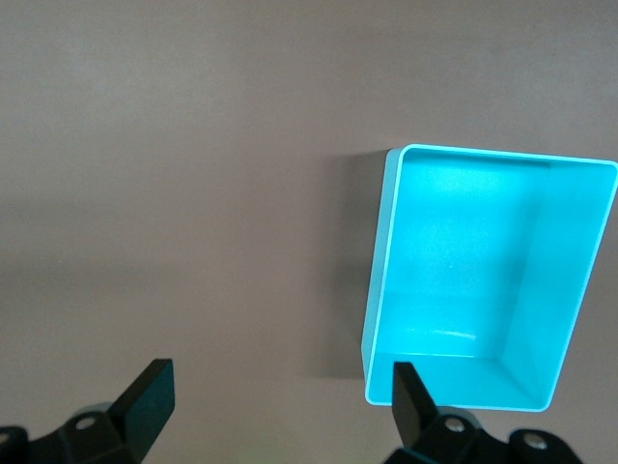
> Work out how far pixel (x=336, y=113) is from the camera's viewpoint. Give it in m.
Approx. 0.469 m
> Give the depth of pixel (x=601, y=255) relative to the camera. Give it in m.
Approx. 0.527 m
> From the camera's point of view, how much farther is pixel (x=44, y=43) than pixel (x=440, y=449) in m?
Approx. 0.344 m
